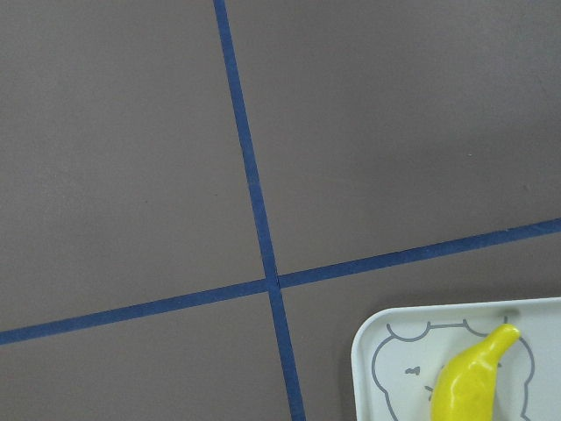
Q1. More than 210mm between the camera and pixel (426,362)?
[1] Yes
[2] No
A1. 1

Q2. Give me the depth of pixel (22,294).
[1] 73mm
[2] 197mm
[3] 120mm
[4] 323mm
A2. 4

Q3. Could you estimate how far pixel (322,390) is from the camera?
[1] 2241mm
[2] 580mm
[3] 1140mm
[4] 295mm
A3. 4

Q4. Estimate how far from the lens pixel (10,397) is.
[1] 865mm
[2] 307mm
[3] 1452mm
[4] 515mm
A4. 2

